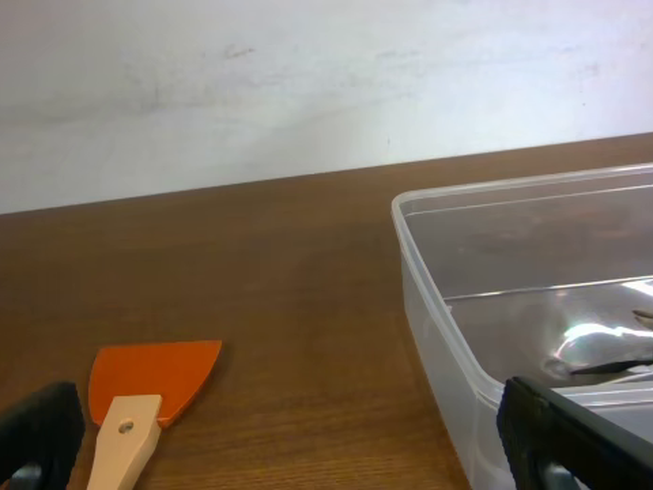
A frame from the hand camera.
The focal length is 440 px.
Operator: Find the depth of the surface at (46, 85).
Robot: about 525 mm
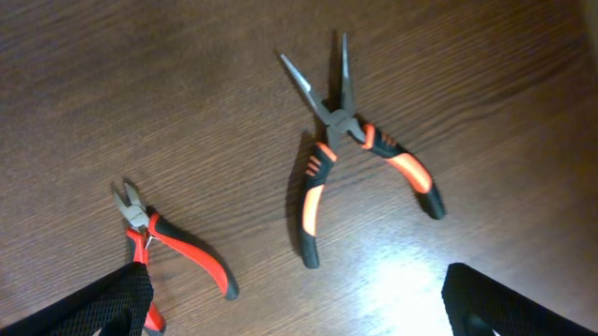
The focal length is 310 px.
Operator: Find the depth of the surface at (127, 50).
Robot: about 202 mm
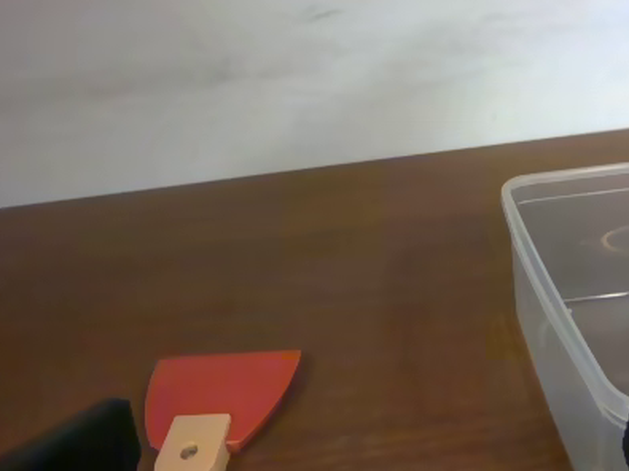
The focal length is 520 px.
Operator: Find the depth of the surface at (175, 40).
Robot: about 573 mm
